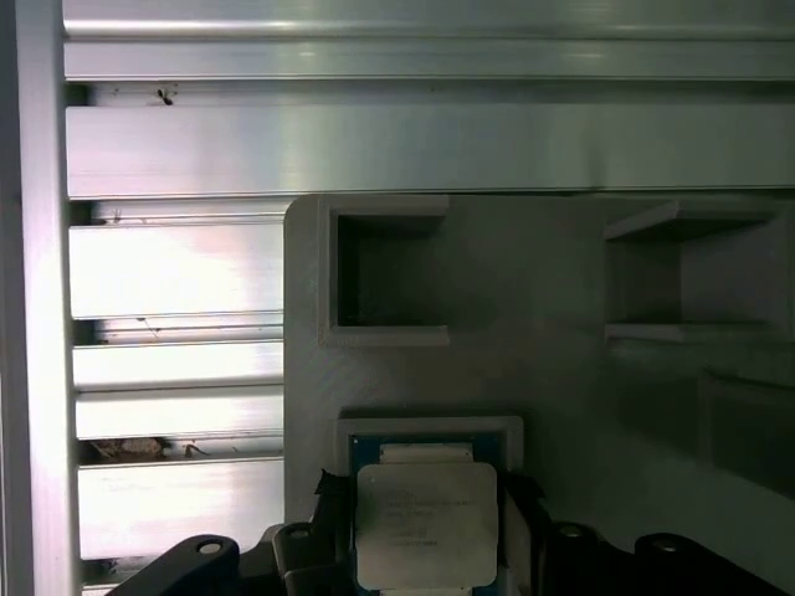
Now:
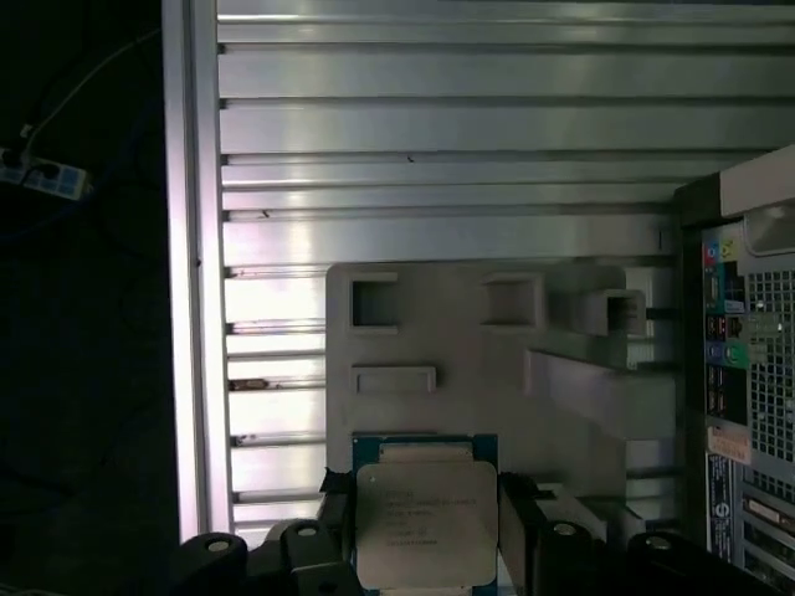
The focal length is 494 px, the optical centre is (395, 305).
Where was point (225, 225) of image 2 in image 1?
[71, 113]
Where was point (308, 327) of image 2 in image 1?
[250, 328]
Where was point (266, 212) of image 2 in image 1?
[165, 93]
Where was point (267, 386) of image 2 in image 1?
[167, 453]
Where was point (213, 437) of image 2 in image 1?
[47, 563]
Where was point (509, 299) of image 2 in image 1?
[667, 273]
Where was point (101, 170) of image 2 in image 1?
hidden
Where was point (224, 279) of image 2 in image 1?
[69, 228]
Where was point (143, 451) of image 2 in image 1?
hidden
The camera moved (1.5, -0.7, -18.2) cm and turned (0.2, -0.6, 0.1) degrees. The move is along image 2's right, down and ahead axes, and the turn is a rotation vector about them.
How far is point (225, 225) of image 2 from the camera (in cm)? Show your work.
Match in image 1: (71, 113)
Lens distortion: small
Without the rotation = (71, 113) rotated by (-0.2, 0.6, -0.1) degrees = (78, 117)
Parallax in x = 78 - 225 = -147 px
Pixels from centre = 78 - 395 = -317 px
Depth = (focal length * move right - pixels from centre * move ahead) / parallax = (494 * 1.5 - (-317) * (-18.2)) / (-147) = (741 - 5769.4) / (-147) = -5028.4 / (-147) = 34.2 cm
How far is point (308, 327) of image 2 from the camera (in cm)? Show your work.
Match in image 1: (250, 328)
Lens distortion: small
Without the rotation = (250, 328) rotated by (-0.2, 0.6, -0.1) degrees = (256, 330)
Parallax in x = 256 - 308 = -52 px
Pixels from centre = 256 - 395 = -139 px
Depth = (focal length * move right - pixels from centre * move ahead) / parallax = (494 * 1.5 - (-139) * (-18.2)) / (-52) = (741 - 2529.8) / (-52) = -1788.8 / (-52) = 34.4 cm
